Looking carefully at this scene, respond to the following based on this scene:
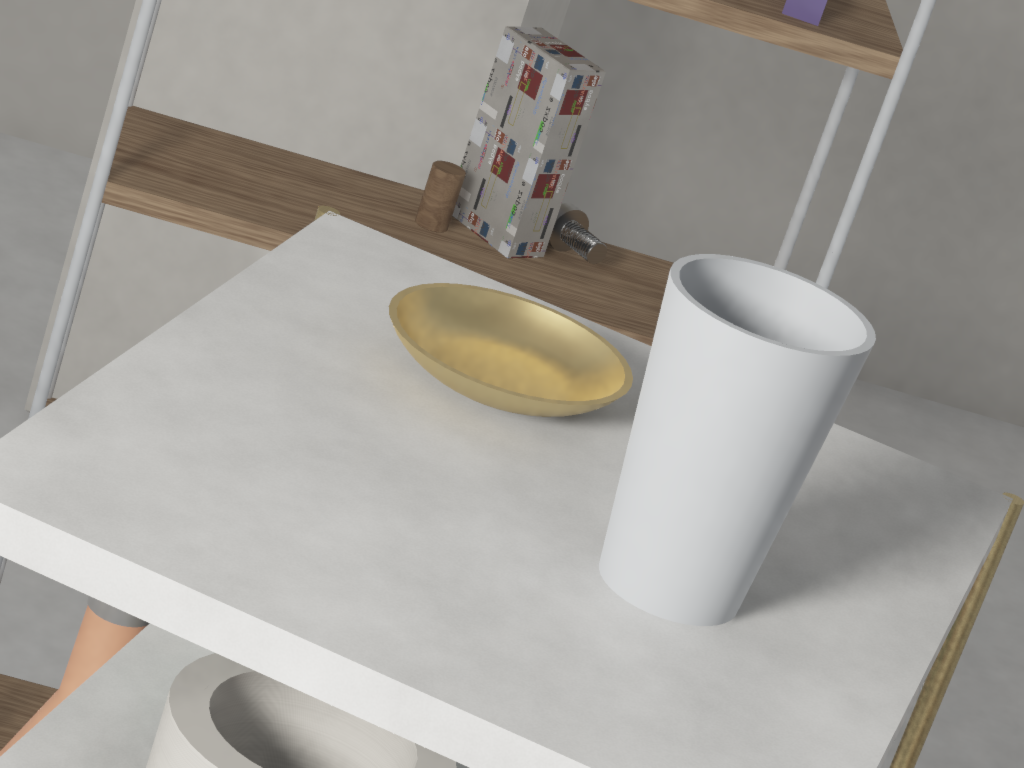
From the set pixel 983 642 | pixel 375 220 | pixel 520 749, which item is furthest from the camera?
pixel 983 642

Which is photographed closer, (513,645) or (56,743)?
(513,645)

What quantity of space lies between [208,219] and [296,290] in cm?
129.7

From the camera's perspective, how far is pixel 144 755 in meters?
1.180

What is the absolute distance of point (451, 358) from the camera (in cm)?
116.7

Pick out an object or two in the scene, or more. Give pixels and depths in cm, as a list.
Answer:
- bowl (508, 350): 119.0 cm

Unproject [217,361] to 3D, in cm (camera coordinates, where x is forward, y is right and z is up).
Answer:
(111.3, -10.1, 0.8)

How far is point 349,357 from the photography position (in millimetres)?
1151

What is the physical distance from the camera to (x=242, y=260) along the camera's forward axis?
12.579 feet

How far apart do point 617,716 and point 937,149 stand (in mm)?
3873

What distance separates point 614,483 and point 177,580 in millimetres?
209

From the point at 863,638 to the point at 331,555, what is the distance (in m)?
0.186

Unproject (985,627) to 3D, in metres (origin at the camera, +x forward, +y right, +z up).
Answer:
(4.257, 0.623, -0.320)

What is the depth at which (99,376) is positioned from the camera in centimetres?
107.4

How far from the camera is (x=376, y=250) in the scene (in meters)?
1.250

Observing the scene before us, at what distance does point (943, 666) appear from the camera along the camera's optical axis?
1245mm

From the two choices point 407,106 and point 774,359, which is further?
point 407,106

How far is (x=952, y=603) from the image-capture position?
3.670ft
